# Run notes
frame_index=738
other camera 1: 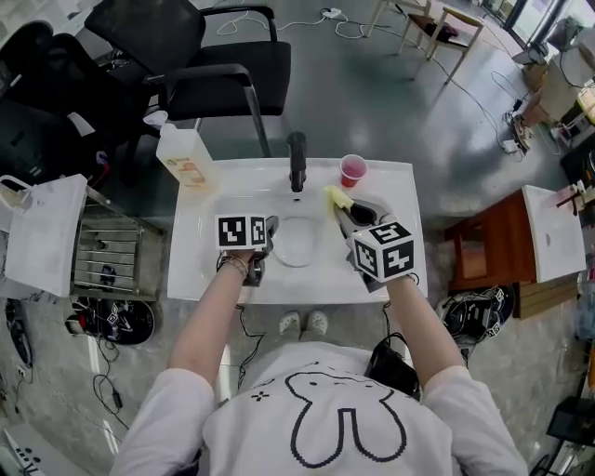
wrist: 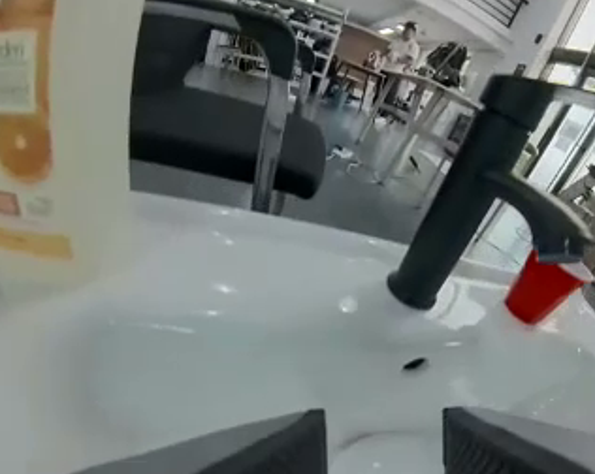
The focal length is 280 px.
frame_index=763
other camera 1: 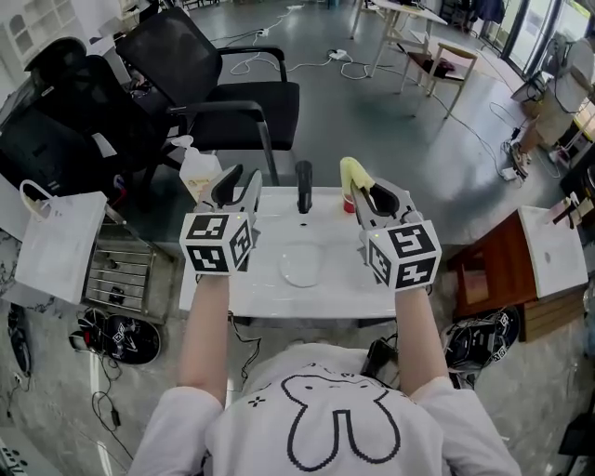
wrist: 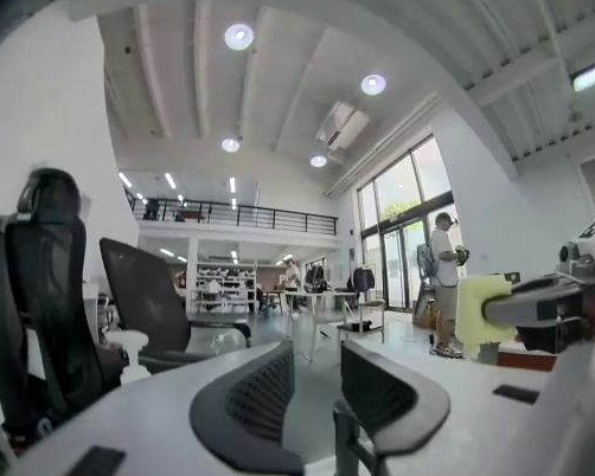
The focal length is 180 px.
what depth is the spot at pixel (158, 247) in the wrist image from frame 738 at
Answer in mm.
201 millimeters.
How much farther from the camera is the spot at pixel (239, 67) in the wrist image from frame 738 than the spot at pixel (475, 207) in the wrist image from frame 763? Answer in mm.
2779 millimeters.
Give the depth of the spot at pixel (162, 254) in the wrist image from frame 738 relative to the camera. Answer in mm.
197 millimeters.
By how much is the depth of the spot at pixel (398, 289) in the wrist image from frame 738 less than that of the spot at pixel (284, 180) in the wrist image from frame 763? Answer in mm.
6429 millimeters.
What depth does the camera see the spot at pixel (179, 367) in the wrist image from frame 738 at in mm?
142 millimeters.
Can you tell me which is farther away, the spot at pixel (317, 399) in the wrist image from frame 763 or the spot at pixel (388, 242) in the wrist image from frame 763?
The spot at pixel (388, 242) in the wrist image from frame 763.
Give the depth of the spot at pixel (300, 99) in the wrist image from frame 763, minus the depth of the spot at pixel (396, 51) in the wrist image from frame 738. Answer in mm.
685 millimeters.
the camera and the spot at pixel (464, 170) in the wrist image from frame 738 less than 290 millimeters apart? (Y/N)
Y.
